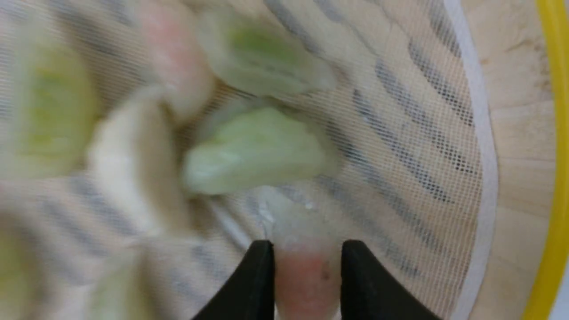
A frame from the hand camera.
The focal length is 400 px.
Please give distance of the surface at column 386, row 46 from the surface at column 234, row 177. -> roughly 7.7 cm
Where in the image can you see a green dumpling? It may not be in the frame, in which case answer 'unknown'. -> column 258, row 151
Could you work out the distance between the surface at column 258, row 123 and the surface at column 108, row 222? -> roughly 6.7 cm
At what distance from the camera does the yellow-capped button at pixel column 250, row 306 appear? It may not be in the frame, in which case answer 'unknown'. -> unknown
